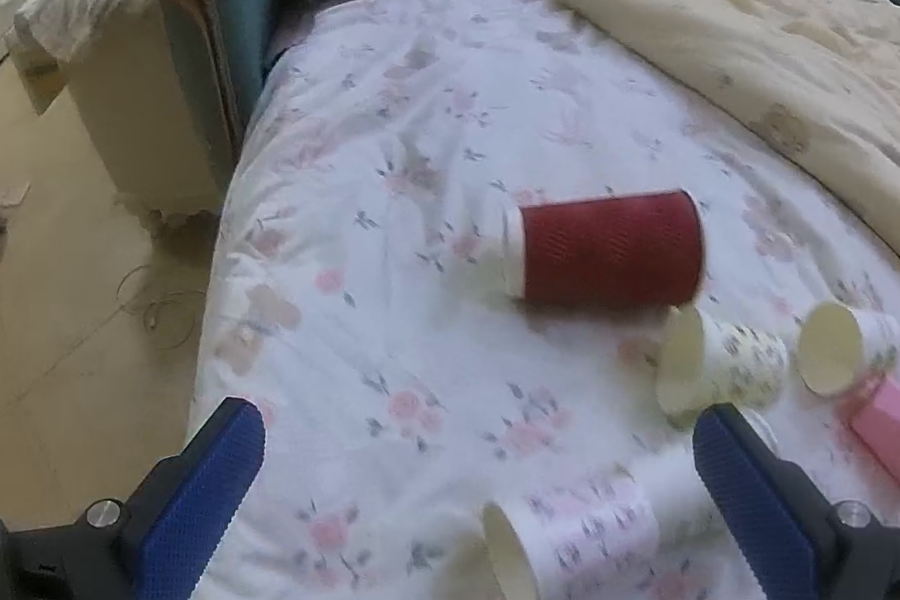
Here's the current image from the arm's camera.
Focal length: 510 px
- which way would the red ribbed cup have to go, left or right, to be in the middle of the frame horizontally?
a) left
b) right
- a
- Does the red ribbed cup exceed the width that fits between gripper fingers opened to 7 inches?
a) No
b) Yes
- a
